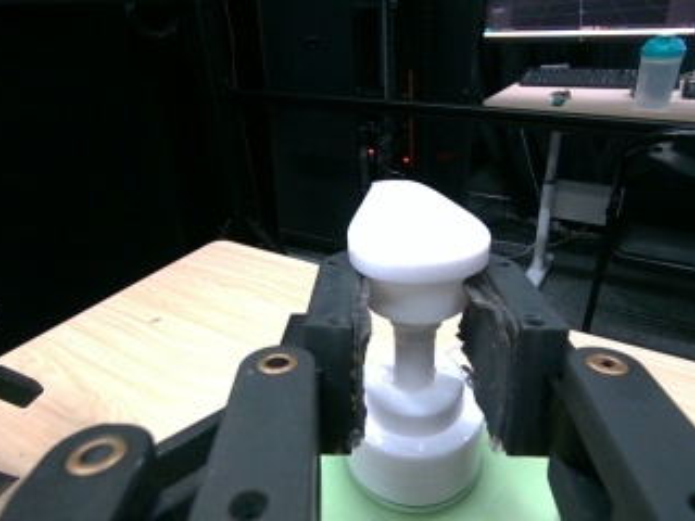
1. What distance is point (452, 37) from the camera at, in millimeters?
1935
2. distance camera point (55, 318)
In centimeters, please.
141.3
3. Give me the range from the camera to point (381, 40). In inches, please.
80.8
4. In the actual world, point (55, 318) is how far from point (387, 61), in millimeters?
1608
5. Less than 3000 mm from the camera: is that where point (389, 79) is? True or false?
true
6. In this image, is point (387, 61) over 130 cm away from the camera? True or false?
true
